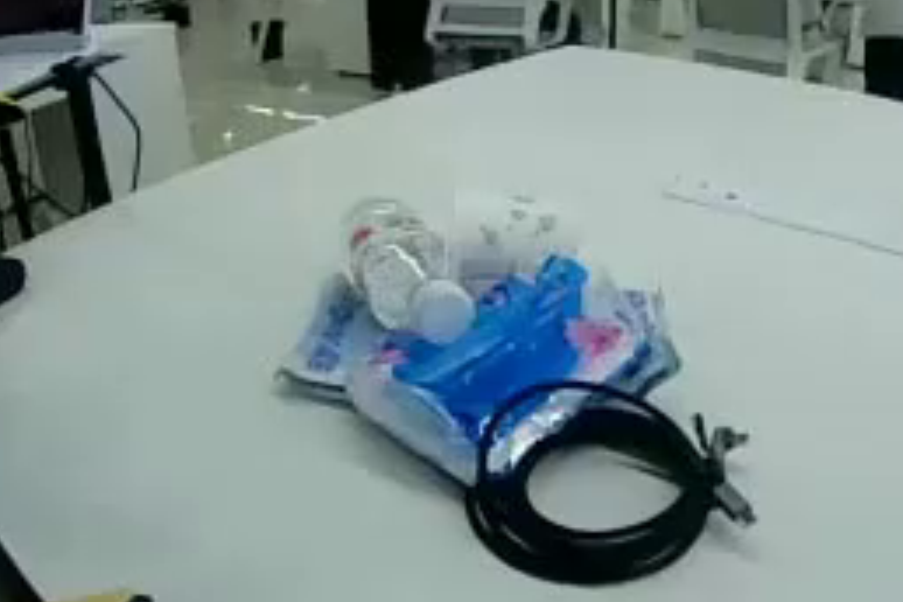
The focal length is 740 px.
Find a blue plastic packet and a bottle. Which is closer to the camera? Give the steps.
Blue plastic packet: at (547, 327), depth: about 38.0 cm
Bottle: at (400, 264), depth: about 42.1 cm
Comparison: 38.0 < 42.1
Answer: blue plastic packet
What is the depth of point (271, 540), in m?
0.298
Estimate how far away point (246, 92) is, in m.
4.287
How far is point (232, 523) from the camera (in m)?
0.305
